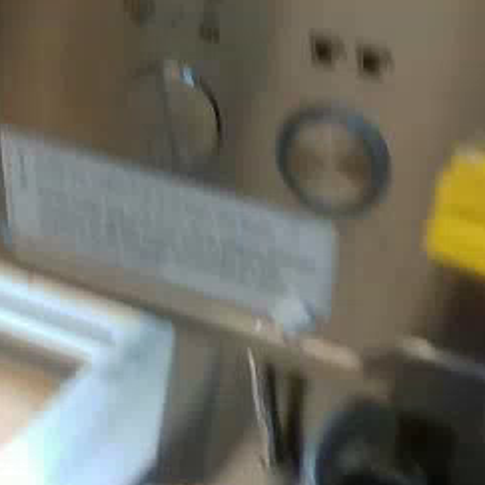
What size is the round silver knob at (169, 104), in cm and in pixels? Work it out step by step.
Real size ~ 1.9 cm
Edge pixels: (157, 66), (191, 170)
Apparent size = sqrt((191 - 157)**2 + (170 - 66)**2) = 109 px
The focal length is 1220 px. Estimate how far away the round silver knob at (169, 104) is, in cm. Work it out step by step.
Distance from the camera = focal length * real size / apparent size = 1220 * 1.9 / 109 = 21.3 cm
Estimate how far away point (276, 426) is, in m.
0.39
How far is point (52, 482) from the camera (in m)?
0.46
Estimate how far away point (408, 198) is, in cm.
19.8
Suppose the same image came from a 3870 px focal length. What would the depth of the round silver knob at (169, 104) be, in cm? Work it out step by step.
Distance from the camera = focal length * real size / apparent size = 3870 * 1.9 / 109 = 67.5 cm
